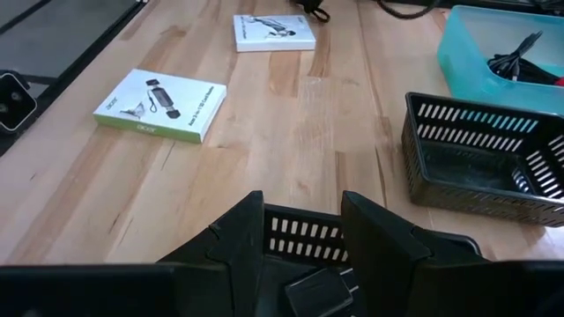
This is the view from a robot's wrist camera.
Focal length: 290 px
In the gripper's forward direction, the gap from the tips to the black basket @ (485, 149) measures 0.194 metres.
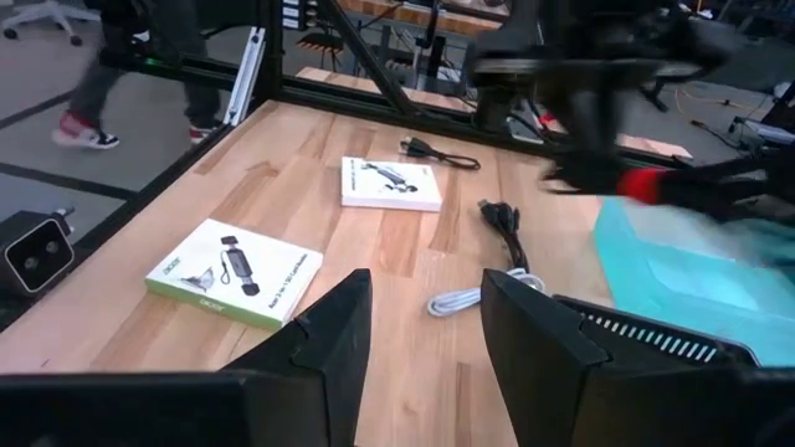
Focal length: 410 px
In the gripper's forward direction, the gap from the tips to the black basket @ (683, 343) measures 0.165 metres.
